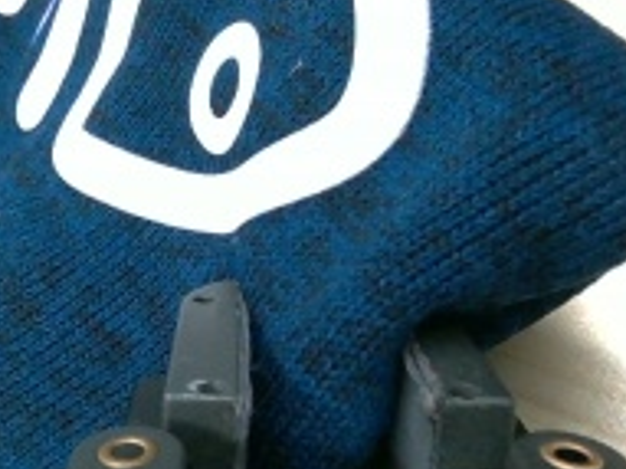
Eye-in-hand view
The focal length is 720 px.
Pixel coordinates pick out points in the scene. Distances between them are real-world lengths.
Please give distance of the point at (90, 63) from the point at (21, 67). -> Around 0.029 m.
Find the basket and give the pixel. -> I don't see the basket anywhere in the frame.
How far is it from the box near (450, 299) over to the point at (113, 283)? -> I can't spot any box.
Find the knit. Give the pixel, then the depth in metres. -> (37, 323), 0.118 m
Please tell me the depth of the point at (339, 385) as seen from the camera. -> I'd estimate 0.082 m.
